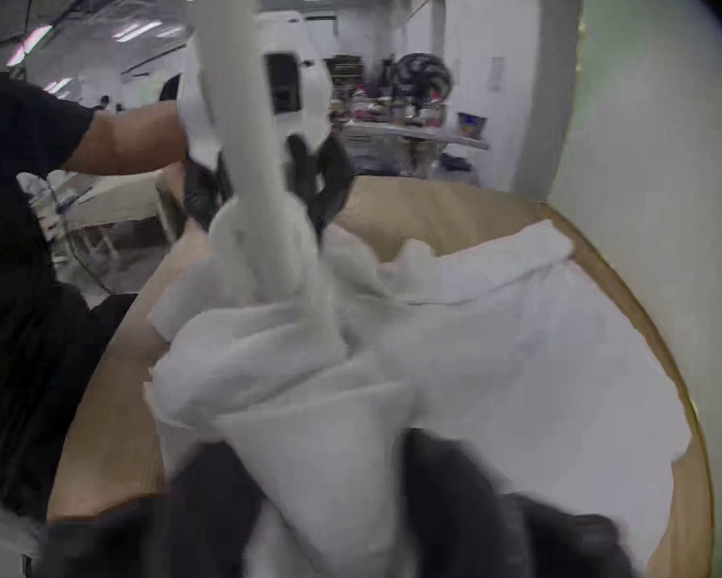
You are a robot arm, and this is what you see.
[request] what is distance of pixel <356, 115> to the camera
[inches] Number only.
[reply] 41.4
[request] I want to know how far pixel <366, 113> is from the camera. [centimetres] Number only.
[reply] 105.9
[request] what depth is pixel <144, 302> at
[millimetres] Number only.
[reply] 252
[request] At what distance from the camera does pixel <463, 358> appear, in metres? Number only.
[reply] 0.200
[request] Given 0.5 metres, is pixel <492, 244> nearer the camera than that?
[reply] yep
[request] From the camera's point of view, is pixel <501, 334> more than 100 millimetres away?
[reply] yep
